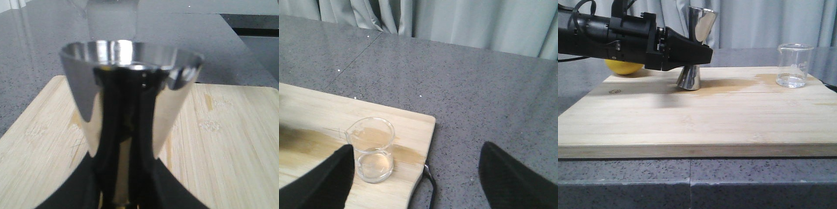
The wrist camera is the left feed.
the jigger at (126, 94) left/right from fingers (centimeters; count left as positive) ... -0.1
